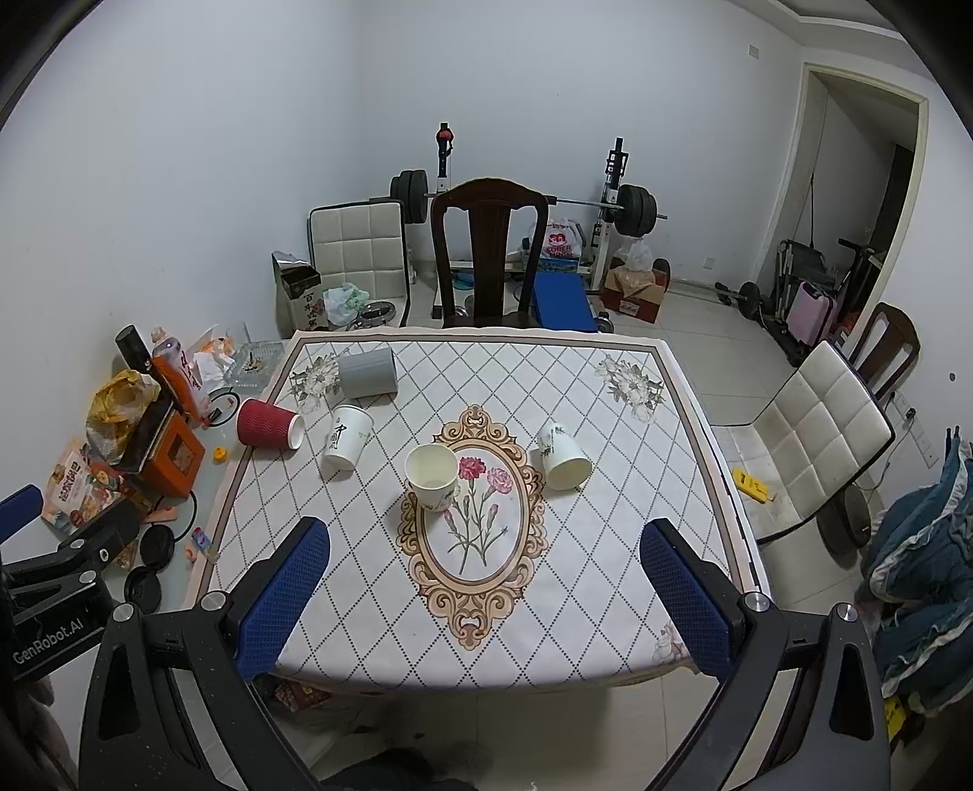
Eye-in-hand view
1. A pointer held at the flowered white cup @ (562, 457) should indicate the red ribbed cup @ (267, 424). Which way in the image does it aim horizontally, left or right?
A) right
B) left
B) left
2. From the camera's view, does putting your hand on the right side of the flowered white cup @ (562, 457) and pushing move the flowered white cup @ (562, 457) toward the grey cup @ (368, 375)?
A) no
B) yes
B) yes
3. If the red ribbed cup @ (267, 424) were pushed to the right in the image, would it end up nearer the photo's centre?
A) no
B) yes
B) yes
